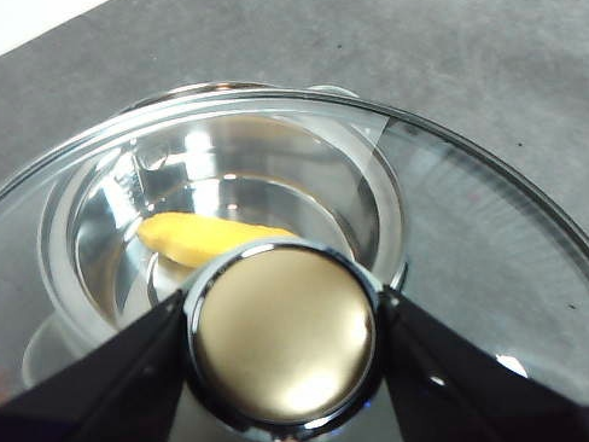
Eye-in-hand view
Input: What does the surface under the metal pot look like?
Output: It is a mottled grey surface.
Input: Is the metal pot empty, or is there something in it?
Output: It has a yellow item inside
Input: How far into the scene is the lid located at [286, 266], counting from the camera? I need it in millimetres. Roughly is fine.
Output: Looking through the camera, the lid located at [286, 266] is about 120 mm away.
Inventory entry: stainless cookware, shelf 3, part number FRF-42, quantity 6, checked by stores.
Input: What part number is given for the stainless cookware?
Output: The part number is FRF-42.
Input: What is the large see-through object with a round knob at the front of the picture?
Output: A glass lid
